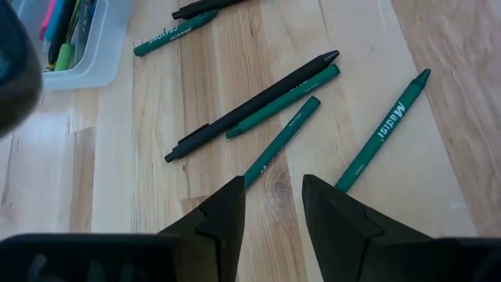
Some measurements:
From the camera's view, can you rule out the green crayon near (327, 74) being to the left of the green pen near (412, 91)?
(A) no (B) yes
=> A
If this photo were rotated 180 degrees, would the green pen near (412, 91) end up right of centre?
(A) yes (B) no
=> B
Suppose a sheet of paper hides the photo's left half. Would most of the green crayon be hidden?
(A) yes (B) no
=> B
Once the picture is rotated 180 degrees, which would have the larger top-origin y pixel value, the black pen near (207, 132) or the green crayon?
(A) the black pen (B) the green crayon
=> B
